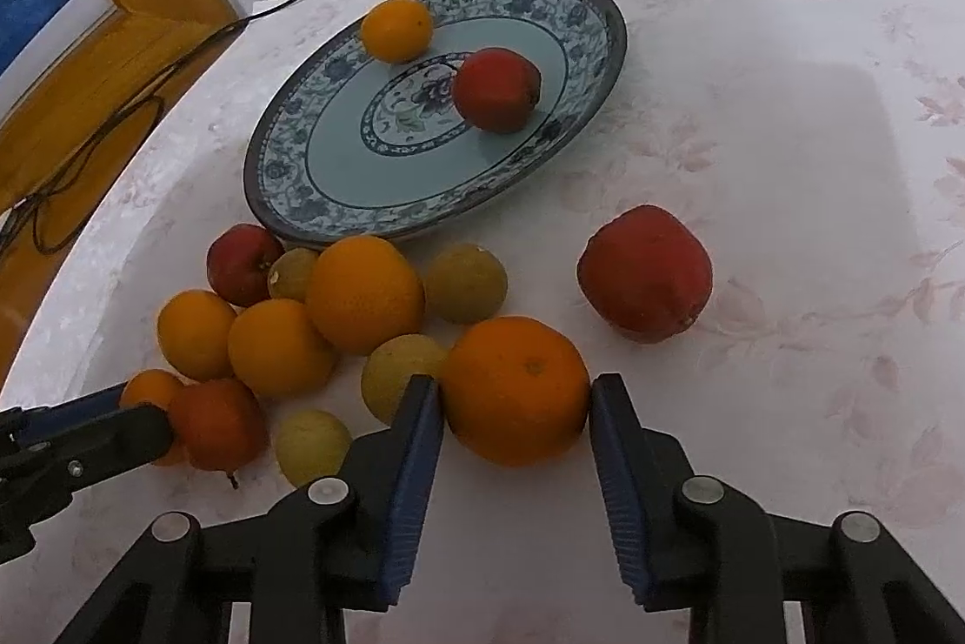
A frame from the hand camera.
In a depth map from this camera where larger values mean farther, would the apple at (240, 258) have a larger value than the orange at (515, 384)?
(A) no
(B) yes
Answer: B
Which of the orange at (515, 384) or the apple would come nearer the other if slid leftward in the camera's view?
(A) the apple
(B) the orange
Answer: B
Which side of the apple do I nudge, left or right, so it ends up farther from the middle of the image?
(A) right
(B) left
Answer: A
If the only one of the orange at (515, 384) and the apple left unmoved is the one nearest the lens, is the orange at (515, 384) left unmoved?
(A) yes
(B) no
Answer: A
